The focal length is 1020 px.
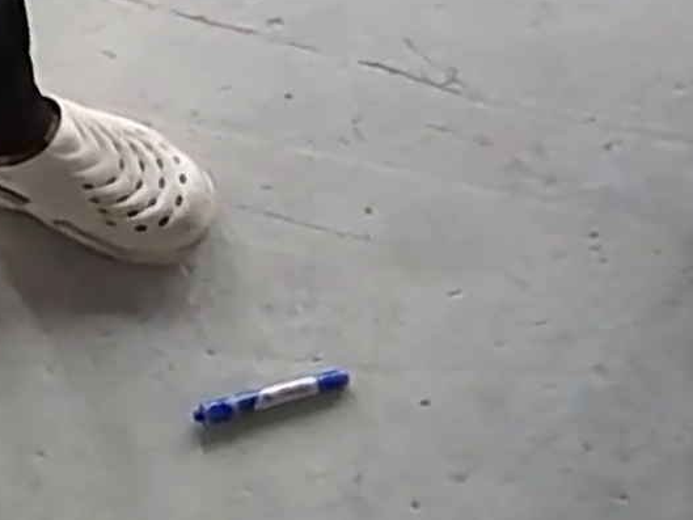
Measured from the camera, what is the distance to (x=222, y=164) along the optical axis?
96.7 centimetres

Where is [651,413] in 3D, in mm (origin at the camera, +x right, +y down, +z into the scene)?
(254, 134, 920)

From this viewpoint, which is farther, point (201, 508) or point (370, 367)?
point (370, 367)

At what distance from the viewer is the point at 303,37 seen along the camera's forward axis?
1.053 meters

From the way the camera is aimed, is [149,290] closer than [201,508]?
No

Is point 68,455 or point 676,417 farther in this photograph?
point 676,417

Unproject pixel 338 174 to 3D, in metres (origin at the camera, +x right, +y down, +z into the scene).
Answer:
(-0.013, -0.078, 0.983)

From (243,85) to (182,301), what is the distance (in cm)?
23.1

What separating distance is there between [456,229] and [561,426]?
20.0cm

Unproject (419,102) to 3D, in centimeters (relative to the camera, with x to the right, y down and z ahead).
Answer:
(6.5, -15.1, 103.7)

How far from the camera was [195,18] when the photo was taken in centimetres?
103.4

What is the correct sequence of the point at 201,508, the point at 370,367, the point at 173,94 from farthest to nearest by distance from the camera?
the point at 173,94
the point at 370,367
the point at 201,508

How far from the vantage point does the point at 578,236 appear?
0.991m

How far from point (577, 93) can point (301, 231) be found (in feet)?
1.049

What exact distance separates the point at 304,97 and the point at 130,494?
0.425 metres

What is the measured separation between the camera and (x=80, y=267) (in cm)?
91.2

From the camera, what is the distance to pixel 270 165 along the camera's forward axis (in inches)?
38.06

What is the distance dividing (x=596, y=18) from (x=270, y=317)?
0.468 metres

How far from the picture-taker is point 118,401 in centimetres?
85.0

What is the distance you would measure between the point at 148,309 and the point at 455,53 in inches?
15.94

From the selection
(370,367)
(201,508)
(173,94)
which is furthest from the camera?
(173,94)

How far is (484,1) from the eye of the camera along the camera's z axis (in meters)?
1.088

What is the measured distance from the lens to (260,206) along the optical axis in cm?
94.5
